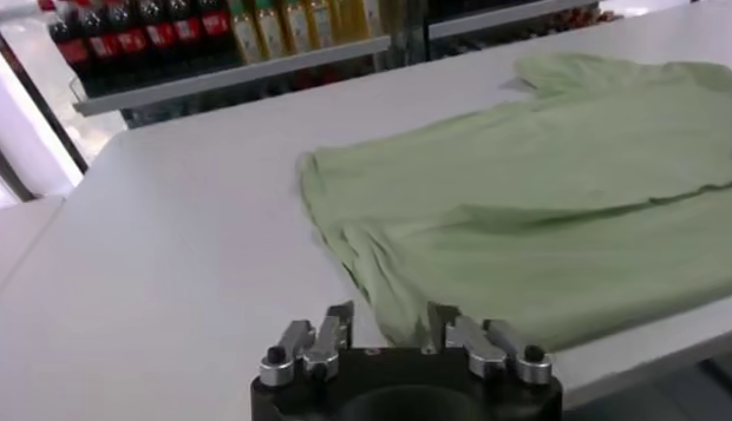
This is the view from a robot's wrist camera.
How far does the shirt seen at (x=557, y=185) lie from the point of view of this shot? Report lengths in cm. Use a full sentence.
The camera is separated from the shirt seen at (x=557, y=185) by 36.6 cm.
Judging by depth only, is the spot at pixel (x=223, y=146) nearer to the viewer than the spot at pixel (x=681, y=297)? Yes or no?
no
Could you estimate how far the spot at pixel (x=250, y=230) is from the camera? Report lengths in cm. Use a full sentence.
Seen from the camera, the spot at pixel (x=250, y=230) lies at a depth of 38.1 cm.
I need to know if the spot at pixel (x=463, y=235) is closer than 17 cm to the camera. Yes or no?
no
